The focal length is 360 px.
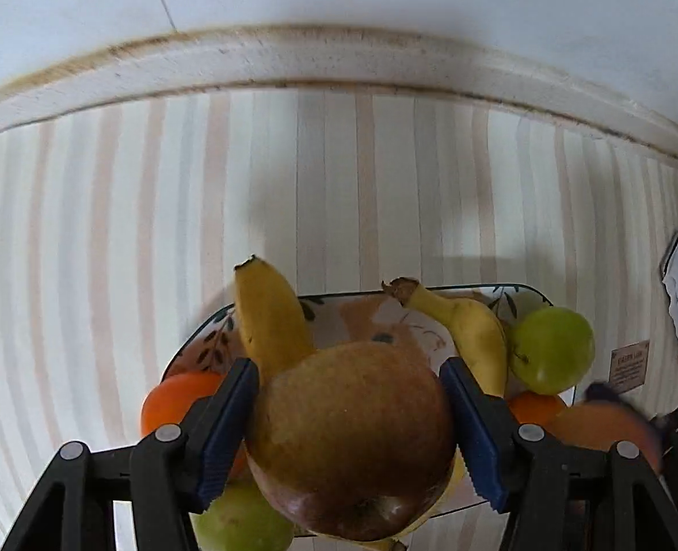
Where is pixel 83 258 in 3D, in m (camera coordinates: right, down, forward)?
(-0.168, -0.010, 0.187)

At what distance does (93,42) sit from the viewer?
0.443 ft

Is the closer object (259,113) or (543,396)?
(543,396)

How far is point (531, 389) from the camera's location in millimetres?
180

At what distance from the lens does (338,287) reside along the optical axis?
0.691ft

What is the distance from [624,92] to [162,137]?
357mm

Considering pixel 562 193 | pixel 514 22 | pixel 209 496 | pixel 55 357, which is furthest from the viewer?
pixel 562 193

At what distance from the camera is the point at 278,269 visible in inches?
8.11

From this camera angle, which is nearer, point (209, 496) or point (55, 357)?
point (209, 496)

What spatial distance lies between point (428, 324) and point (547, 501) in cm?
15.9

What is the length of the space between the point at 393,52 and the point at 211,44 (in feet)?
0.35

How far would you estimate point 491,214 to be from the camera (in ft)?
0.74

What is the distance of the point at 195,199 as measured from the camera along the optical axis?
199 mm

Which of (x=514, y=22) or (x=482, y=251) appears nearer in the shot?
(x=514, y=22)

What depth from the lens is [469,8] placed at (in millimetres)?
141

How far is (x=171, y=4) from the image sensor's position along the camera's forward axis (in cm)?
12.6

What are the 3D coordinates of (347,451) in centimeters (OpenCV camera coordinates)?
(0.2, 4.1, 7.6)

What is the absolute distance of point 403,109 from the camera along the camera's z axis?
0.21m

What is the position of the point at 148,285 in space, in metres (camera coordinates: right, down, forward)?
(-0.117, 0.006, 0.194)

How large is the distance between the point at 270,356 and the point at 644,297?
34.7 centimetres

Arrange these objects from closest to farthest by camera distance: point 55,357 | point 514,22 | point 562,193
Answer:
point 514,22
point 55,357
point 562,193

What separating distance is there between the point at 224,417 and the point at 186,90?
20.7cm

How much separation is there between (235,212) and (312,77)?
0.10 m
